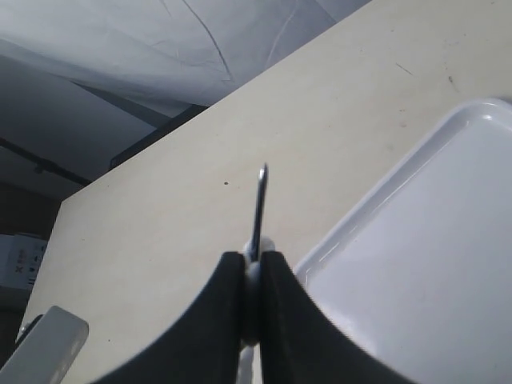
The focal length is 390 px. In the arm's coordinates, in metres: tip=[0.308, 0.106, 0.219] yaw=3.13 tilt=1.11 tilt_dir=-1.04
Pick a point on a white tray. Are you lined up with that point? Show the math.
White tray: pixel (411, 274)
Spot straight below the gripper: (502, 349)
Gap right in the picture ≈ -0.053 m
Gap up in the picture ≈ 0.060 m
Picture right, in the arm's axes = (cos(yaw), sin(yaw)) = (cos(3.13), sin(3.13)) = (-1.000, 0.012)
Picture up, in the arm's axes = (-sin(yaw), cos(yaw)) = (-0.012, -1.000)
Move = gap right · picture right + gap up · picture up = -0.053 · (-1.000, 0.012) + 0.060 · (-0.012, -1.000) = (0.052, -0.061) m
Target = tip + move = (0.308, 0.106) + (0.052, -0.061) = (0.360, 0.045) m
Length of the move = √(0.052² + (-0.061)²) = 0.080 m
Lined up (within 0.02 m)? 0.080 ≥ 0.02, so no
